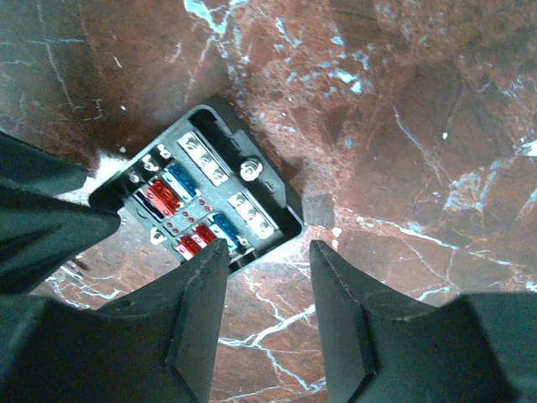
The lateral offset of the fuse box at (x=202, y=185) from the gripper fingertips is 30 millimeters to the left.
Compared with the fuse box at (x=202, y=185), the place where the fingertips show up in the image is lower.
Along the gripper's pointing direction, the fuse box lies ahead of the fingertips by 38 millimeters.
